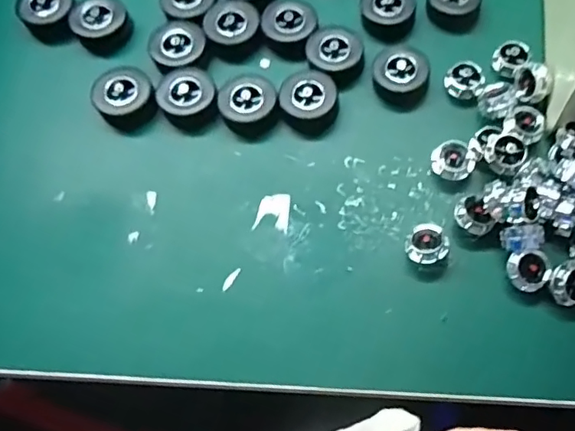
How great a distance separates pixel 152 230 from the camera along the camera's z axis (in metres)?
0.363

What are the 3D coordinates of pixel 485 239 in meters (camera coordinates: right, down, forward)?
(0.119, 0.014, 0.319)

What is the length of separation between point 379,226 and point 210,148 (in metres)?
0.123

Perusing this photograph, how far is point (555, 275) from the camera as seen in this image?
0.291 metres

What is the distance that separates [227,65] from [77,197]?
130 mm

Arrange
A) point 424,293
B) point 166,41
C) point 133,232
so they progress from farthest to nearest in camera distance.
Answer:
point 166,41 > point 133,232 > point 424,293

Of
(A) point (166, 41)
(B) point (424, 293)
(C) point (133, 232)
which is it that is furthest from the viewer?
(A) point (166, 41)

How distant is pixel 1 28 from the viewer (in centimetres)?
43.7

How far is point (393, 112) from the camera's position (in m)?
0.377

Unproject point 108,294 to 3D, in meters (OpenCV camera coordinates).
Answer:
(-0.105, 0.049, 0.355)

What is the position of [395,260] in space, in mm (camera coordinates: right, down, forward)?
(66, 27, 329)

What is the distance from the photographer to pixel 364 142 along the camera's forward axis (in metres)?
0.367

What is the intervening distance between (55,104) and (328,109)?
18.5 cm

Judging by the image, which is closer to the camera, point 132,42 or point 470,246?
point 470,246

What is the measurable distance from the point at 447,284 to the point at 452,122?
0.116 meters

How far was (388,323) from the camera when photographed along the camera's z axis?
0.316m

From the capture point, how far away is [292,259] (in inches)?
13.33

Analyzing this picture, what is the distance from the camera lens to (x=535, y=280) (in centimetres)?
29.9

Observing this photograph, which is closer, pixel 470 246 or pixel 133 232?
pixel 470 246

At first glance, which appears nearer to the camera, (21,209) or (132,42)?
(21,209)

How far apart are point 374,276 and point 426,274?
0.031 m

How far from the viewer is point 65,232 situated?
372mm

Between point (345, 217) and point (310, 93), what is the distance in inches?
3.46
